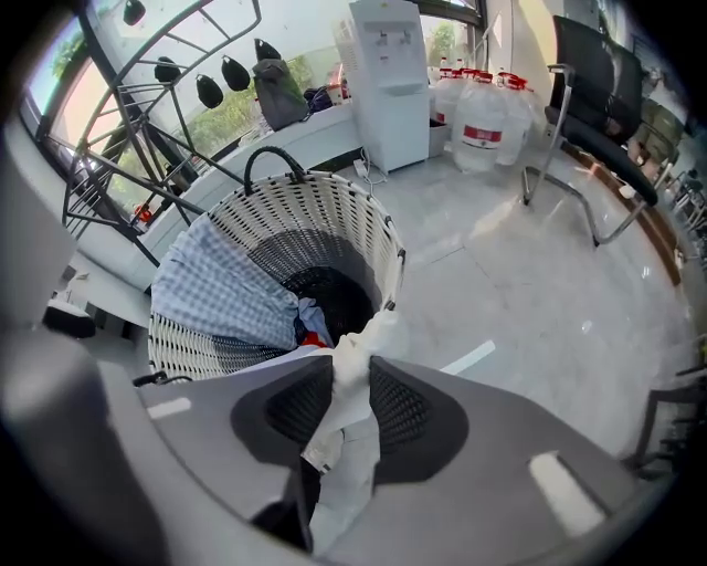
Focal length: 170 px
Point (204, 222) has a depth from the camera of 267 mm.
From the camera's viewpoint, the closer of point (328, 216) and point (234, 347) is point (328, 216).
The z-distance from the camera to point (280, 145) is 741 mm.
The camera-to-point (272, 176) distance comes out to 247 mm.
